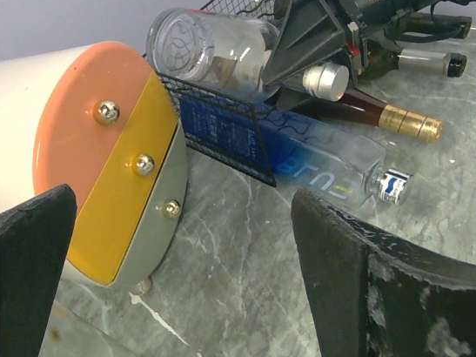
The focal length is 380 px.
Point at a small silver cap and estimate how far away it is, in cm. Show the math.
Location: (394, 180)
Edge pixels: (388, 202), (398, 172)
Size in pixels = √((398 - 388)² + (202 - 172)²) = 32 px
Real size ≈ 3.1 cm
Distance from the camera = focal length × real size / size in pixels = 380 × 3.1 / 32 = 36.8 cm
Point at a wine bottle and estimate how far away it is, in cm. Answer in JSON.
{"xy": [358, 108], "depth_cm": 46.2}
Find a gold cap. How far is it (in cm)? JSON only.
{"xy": [399, 119], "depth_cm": 43.6}
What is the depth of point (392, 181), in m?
0.361
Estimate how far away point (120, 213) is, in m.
0.358
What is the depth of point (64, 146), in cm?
29.6
